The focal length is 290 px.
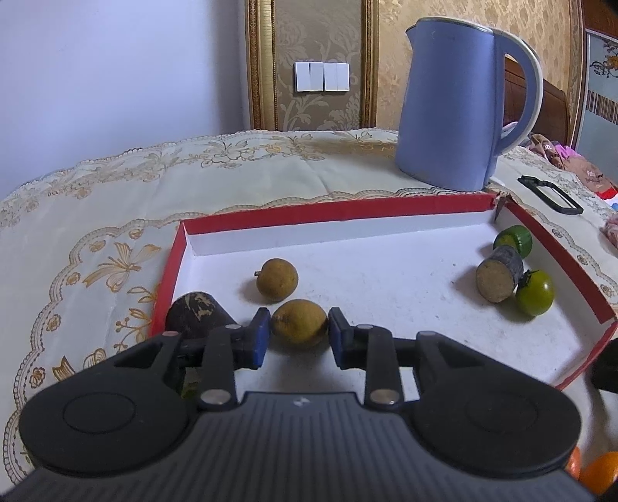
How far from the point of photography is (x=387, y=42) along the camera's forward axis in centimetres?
77.3

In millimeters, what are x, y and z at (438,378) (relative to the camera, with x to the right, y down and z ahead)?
(35, 34, 61)

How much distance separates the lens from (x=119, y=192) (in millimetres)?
336

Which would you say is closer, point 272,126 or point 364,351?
point 364,351

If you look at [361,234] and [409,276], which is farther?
[361,234]

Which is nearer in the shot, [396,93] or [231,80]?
[231,80]

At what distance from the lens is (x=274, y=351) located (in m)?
0.156

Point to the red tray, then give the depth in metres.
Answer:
(336, 211), 0.231 metres

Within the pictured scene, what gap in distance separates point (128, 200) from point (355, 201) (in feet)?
0.910

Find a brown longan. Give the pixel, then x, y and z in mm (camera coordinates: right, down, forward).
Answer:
(299,323), at (0, 40, 142)

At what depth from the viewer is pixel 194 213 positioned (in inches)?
11.30

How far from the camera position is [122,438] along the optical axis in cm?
4.1

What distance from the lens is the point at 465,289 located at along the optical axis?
19.3cm

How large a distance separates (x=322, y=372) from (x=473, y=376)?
101 mm

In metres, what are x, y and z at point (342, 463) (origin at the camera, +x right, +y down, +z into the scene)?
(0.008, 0.041, 0.042)

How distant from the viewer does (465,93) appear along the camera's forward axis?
10.65 inches

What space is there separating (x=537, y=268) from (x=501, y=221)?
0.235ft

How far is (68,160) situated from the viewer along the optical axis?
631mm

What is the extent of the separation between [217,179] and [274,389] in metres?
0.280
